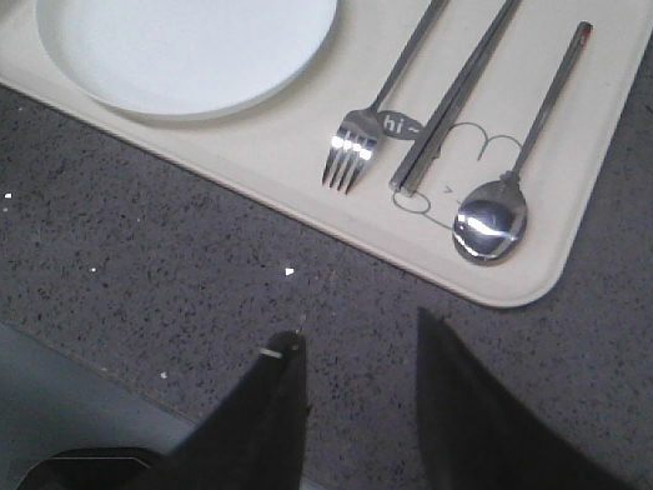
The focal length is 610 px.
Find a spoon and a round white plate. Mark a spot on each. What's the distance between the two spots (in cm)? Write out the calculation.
Spoon: at (488, 226), depth: about 32.0 cm
Round white plate: at (172, 19), depth: about 38.7 cm
Offset across the image: about 22.4 cm
Depth offset = 38.7 - 32.0 = 6.7 cm
Total distance = sqrt(offset across the image^2 + depth offset^2) = sqrt(22.4^2 + 6.7^2) = 23.4 cm
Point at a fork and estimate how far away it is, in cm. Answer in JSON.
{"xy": [352, 145], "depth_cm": 34.6}
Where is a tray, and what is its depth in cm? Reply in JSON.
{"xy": [264, 151], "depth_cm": 35.1}
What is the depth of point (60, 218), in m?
0.334
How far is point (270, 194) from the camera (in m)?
0.339
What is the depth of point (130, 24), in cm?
38.5
